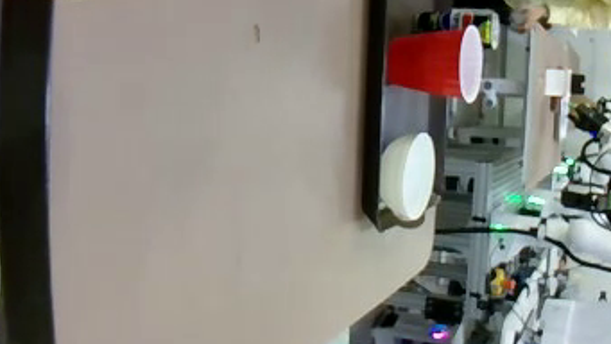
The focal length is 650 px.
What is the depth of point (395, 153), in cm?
79.7
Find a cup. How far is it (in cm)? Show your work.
Pixel: (439, 61)
Edge pixels: (387, 63), (482, 63)
Size in pixels = 482 - 387 = 95 px
Physical size ≈ 12.7 cm
Depth = focal length · physical size / size in pixels = 650 · 12.7 / 95 = 86.9 cm
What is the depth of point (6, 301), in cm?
34.0
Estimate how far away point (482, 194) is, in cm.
245.2
